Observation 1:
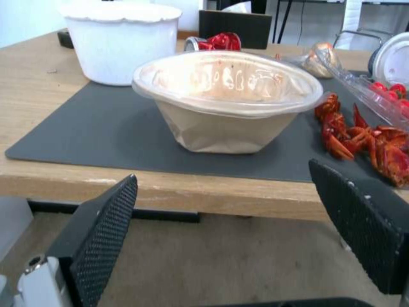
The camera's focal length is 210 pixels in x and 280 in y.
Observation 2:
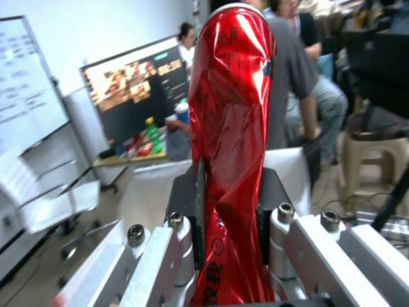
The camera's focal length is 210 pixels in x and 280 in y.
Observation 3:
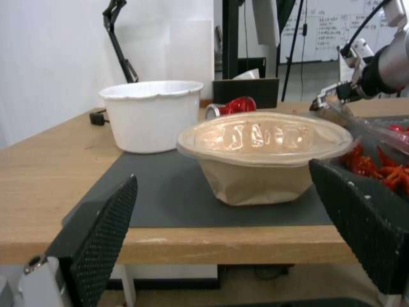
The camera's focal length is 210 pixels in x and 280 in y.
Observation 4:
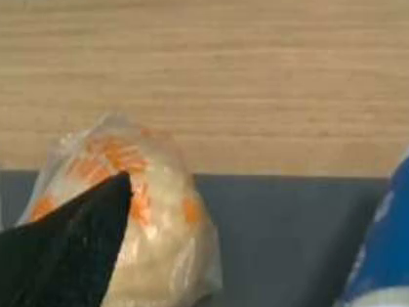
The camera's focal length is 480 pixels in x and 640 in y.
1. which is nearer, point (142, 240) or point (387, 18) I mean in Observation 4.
point (142, 240)
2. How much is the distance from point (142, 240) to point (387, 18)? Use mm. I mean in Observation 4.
256
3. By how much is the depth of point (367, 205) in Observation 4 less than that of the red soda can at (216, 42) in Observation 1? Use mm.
222
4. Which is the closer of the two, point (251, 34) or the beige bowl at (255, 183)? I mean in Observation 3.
beige bowl at (255, 183)
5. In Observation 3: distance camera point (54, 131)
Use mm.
589
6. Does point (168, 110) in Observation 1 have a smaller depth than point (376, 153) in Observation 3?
Yes.
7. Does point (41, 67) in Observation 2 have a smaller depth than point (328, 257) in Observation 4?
No.
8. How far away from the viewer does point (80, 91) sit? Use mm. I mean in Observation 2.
2576
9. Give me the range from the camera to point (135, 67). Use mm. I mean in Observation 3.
806
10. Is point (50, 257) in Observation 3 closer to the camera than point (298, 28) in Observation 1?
Yes.
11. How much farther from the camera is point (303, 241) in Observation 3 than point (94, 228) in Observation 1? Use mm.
139
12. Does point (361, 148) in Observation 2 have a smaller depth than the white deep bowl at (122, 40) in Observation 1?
No.
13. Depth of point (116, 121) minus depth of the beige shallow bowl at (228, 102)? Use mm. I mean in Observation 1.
116
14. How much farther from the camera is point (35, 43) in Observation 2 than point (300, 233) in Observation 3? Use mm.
1983
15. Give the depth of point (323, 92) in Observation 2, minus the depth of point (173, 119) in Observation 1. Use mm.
1626
